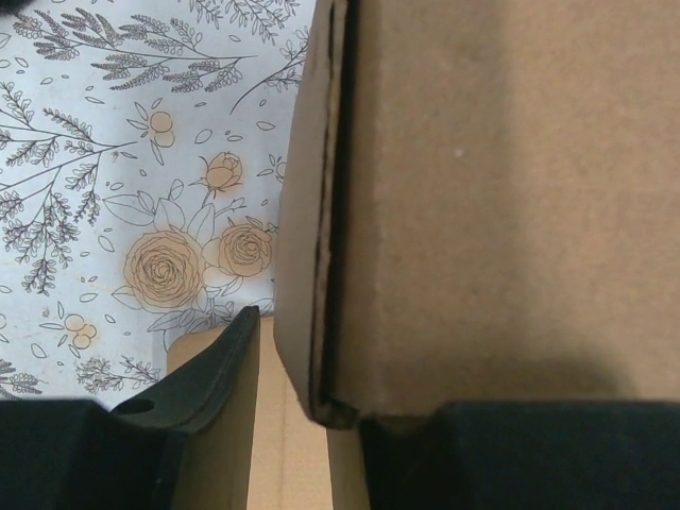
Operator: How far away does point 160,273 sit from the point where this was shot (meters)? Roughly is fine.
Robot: 0.22 m.
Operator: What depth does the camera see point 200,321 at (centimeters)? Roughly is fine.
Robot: 22 cm.
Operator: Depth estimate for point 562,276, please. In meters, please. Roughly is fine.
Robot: 0.07 m.
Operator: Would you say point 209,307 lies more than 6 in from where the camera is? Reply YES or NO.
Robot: YES.
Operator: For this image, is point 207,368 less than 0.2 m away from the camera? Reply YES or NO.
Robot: YES.
